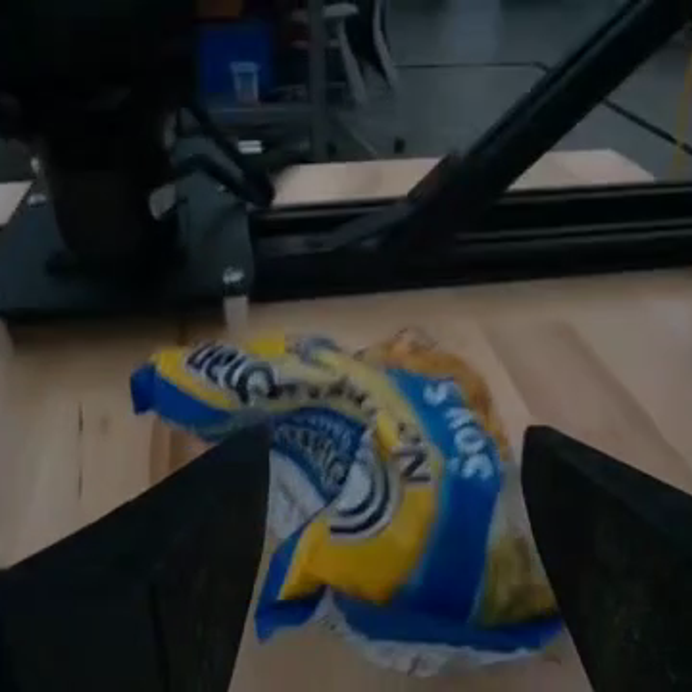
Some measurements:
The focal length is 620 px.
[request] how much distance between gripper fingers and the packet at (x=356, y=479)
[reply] 3 centimeters
